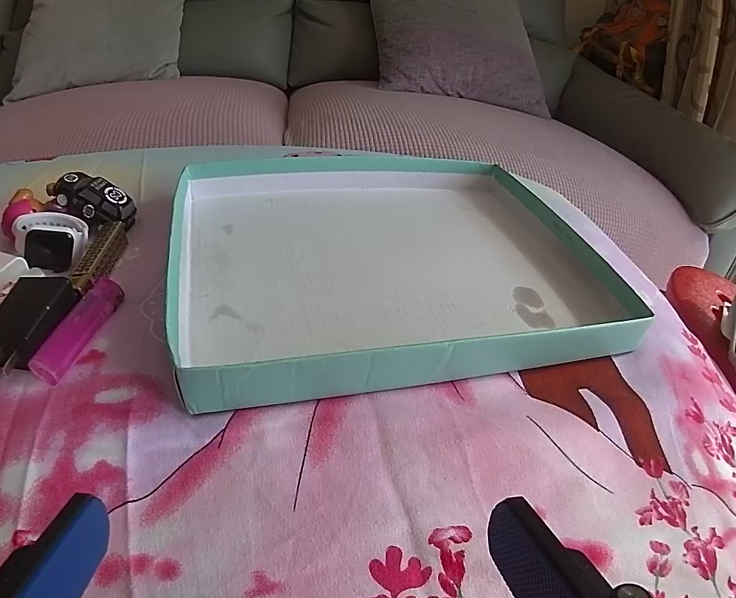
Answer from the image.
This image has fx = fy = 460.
- What distance separates the quilt at 286,494 from the camera?
A) 0.059 meters
B) 0.168 meters
C) 0.099 meters
D) 0.035 meters
- B
- What distance separates the grey sofa at 241,11 from the camera?
A) 1.298 meters
B) 1.838 meters
C) 0.917 meters
- C
- What distance separates the shallow teal box at 404,359 from the camera?
A) 0.048 meters
B) 0.442 meters
C) 0.211 meters
D) 0.101 meters
- C
- What distance separates the spot at 463,406 from the camera?
A) 0.114 meters
B) 0.430 meters
C) 0.222 meters
- C
- What distance separates the spot at 466,447 from the camera?
A) 0.200 meters
B) 0.105 meters
- A
- What distance separates the spot at 46,284 from the camera?
A) 0.213 meters
B) 0.104 meters
- A
- What is the depth value of the spot at 330,547?
A) 1.135 meters
B) 0.152 meters
C) 0.297 meters
D) 0.581 meters
- B
- I'd like the distance from the camera to the spot at 187,111.
A) 0.891 meters
B) 1.923 meters
C) 1.309 meters
D) 0.606 meters
- D
